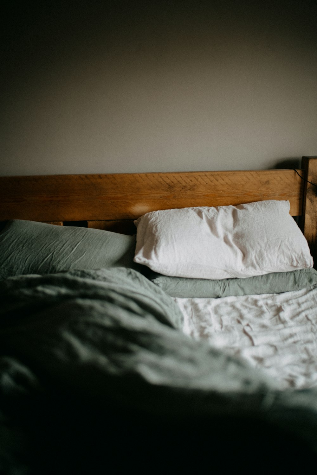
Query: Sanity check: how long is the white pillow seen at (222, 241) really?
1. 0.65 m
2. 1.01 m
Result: 1
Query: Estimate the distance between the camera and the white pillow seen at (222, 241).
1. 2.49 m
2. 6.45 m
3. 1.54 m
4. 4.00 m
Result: 3
